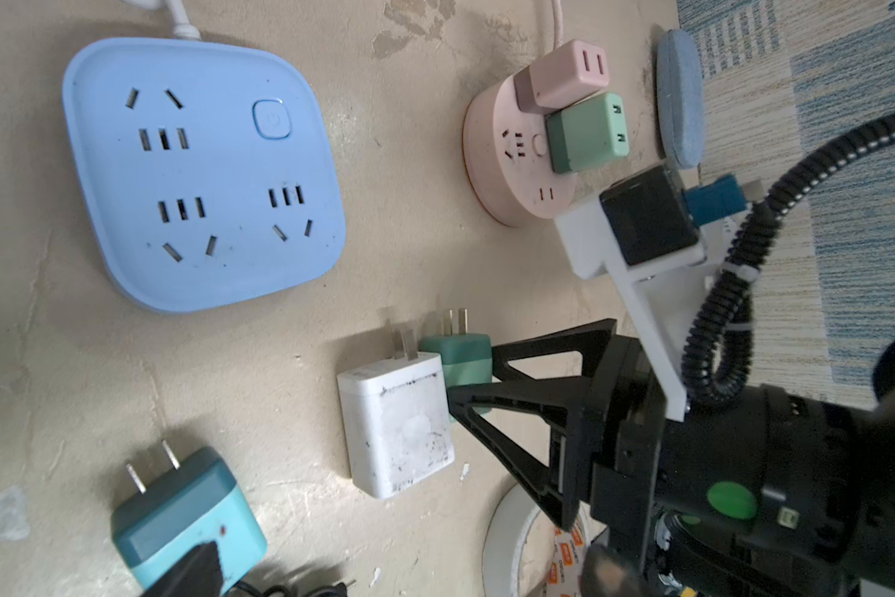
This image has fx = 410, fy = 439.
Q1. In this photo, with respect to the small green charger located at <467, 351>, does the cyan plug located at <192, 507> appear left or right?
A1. left

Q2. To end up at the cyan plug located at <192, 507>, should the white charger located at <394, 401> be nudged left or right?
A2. left

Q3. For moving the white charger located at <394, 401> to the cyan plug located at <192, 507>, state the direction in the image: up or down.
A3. down

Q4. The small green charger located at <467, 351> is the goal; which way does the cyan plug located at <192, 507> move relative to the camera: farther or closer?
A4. farther

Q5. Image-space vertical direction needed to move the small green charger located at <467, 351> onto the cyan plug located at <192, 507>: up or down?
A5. down

